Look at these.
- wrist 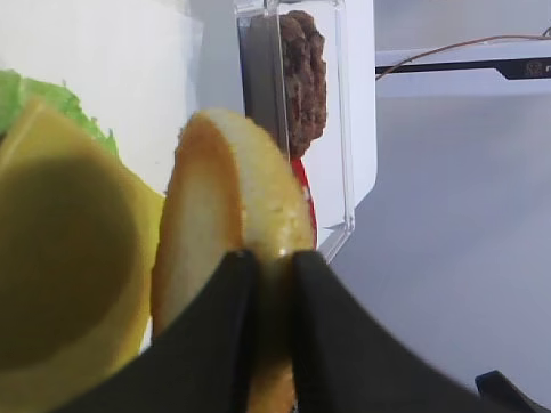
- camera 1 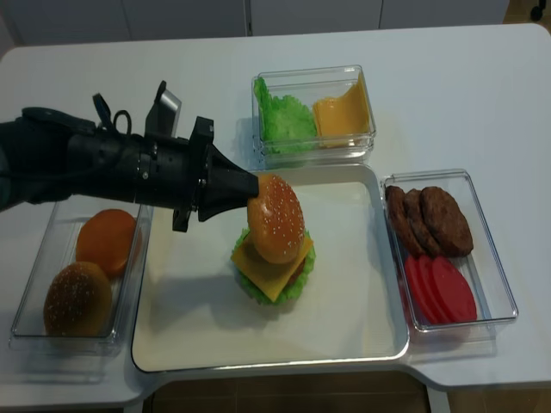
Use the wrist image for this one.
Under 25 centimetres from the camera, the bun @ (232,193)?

Yes.

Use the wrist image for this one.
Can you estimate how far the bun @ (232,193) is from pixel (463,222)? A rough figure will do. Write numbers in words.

One hundred seventy-six centimetres.

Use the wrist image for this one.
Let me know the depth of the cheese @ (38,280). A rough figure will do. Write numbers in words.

Fifteen centimetres.

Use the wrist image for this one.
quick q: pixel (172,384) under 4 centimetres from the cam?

No.

